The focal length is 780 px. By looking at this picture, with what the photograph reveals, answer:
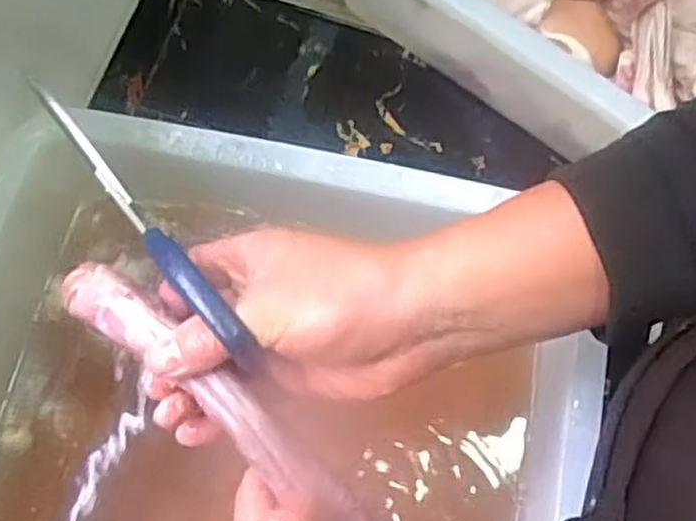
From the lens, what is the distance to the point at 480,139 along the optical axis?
655mm

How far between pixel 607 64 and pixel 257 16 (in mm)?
300

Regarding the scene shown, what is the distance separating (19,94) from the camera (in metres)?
0.476

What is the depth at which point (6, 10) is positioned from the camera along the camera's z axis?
0.453m

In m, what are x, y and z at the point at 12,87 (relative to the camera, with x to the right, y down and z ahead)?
(-0.199, -0.102, 0.470)

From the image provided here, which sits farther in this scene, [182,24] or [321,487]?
[182,24]

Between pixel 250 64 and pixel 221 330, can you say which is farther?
pixel 250 64

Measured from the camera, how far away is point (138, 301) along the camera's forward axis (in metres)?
0.344

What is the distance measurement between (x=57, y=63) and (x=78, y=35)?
3.0 centimetres

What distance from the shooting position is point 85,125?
487 millimetres

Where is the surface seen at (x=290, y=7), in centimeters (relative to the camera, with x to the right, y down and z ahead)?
(-5.1, -22.3, 69.7)

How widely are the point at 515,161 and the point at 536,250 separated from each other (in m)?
0.350

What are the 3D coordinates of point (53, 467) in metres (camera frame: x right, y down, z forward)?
(-0.185, 0.130, 0.488)

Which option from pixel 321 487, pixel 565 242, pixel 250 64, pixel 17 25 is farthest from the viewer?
pixel 250 64

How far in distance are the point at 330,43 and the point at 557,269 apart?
42.8 centimetres

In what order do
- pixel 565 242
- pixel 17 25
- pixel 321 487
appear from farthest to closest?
pixel 17 25 > pixel 321 487 > pixel 565 242

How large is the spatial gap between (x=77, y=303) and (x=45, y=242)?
177mm

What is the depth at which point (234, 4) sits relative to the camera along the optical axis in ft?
2.283

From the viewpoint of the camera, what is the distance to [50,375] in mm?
508

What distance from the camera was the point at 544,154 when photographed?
0.645 m

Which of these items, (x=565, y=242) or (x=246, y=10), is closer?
(x=565, y=242)

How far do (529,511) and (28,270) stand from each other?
35.0 cm

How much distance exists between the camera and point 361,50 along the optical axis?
0.683 m
